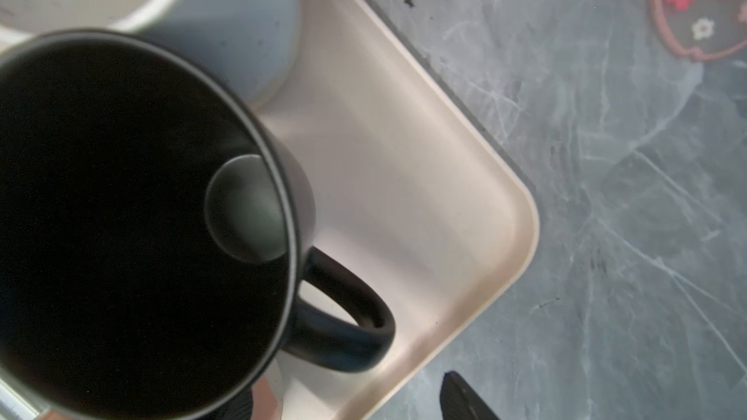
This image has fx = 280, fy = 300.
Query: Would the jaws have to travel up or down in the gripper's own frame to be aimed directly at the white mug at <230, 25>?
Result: up
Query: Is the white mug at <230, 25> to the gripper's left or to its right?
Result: left
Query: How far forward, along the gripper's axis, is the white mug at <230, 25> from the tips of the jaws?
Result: 3.8 centimetres
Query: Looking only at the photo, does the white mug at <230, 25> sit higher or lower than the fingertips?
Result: higher
